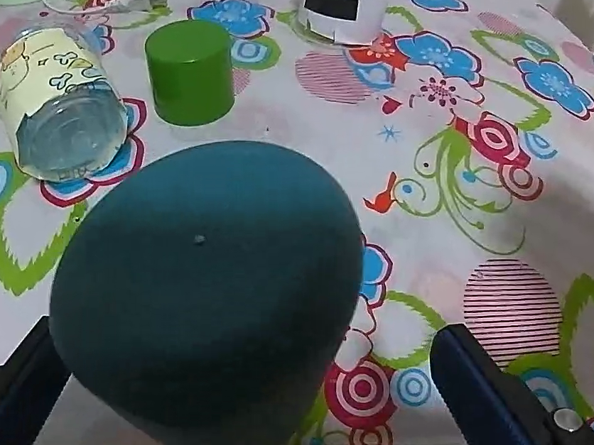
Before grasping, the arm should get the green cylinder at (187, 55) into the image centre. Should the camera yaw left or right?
left
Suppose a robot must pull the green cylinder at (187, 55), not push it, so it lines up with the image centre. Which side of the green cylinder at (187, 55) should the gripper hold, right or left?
right
